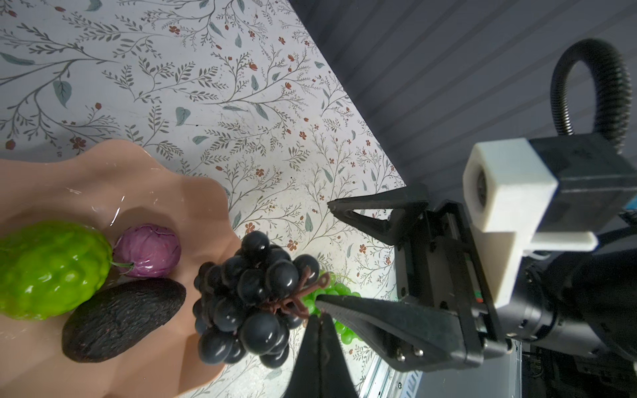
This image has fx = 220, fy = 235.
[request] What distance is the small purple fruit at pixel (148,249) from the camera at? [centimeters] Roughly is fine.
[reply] The small purple fruit at pixel (148,249) sits about 22 centimeters away.
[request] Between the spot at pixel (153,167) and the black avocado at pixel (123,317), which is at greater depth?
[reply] The spot at pixel (153,167).
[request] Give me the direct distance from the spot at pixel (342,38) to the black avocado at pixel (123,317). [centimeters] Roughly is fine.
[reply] Around 66 centimeters.
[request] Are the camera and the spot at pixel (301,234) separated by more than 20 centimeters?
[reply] yes
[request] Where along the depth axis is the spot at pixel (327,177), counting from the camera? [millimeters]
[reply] It's roughly 461 millimeters from the lens.
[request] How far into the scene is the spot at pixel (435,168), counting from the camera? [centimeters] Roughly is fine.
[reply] That's 61 centimeters.
